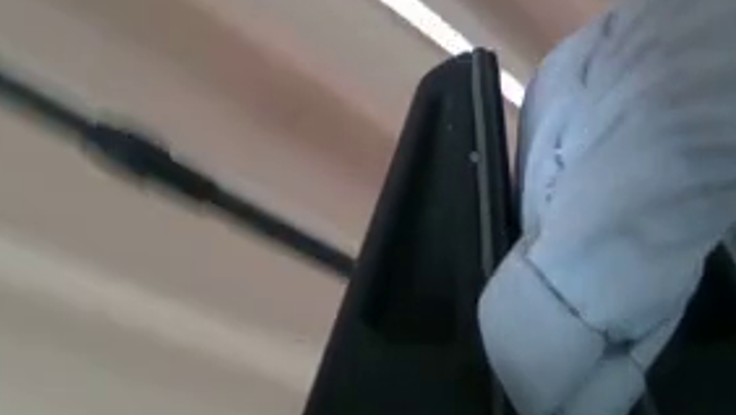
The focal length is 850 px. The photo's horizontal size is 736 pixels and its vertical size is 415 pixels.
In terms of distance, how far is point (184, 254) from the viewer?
0.893 m

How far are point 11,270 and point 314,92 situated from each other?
0.322 meters

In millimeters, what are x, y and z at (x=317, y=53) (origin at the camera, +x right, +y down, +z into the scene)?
(-46, -143, 786)

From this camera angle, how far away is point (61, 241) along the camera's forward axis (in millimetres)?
822

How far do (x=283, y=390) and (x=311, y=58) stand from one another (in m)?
0.510

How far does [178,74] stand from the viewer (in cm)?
74.4

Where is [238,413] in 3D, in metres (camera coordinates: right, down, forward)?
(-0.161, 0.260, 1.139)

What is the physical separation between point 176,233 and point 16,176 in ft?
0.535

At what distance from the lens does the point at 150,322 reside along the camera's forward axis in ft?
3.065

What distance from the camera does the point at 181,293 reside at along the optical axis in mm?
911

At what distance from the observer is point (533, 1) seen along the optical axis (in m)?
0.788

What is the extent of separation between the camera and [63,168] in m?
0.793

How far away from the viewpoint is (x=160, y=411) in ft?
3.538

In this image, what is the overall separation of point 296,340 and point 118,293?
0.747 ft

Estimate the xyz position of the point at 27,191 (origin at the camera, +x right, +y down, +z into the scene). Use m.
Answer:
(-0.298, -0.016, 0.787)

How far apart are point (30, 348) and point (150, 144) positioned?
0.477 m

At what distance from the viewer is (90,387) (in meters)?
1.018
